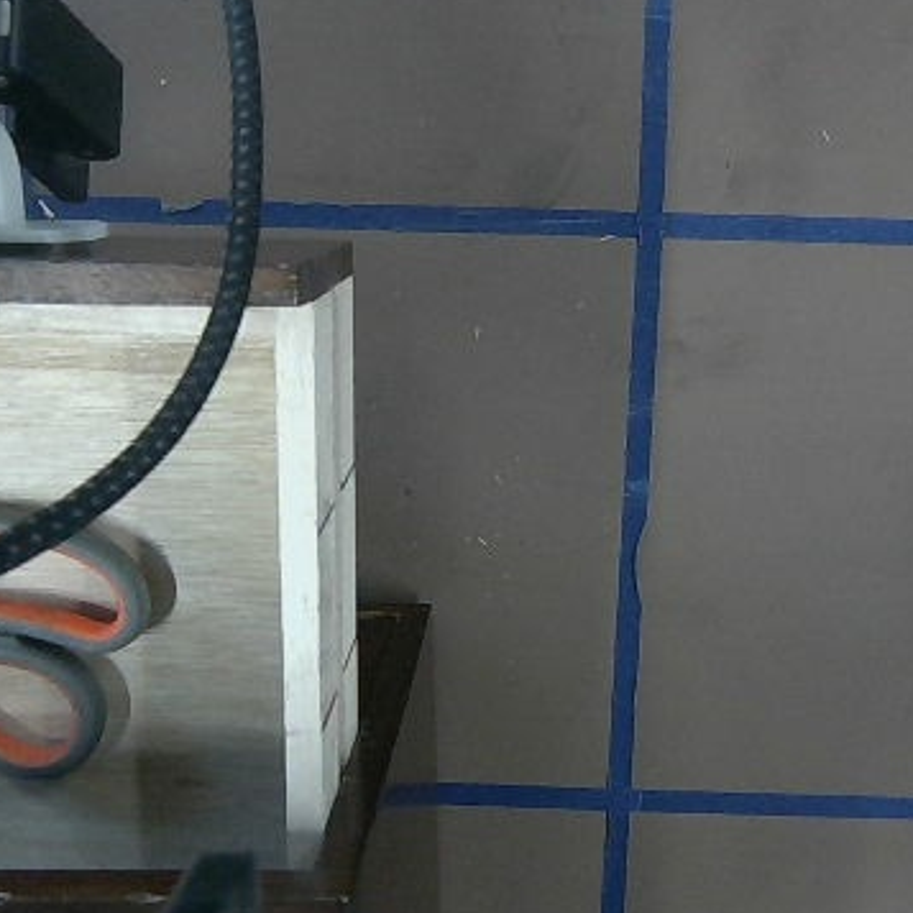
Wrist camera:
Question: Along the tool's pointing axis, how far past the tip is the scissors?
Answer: 194 millimeters

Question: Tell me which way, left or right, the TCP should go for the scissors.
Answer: left

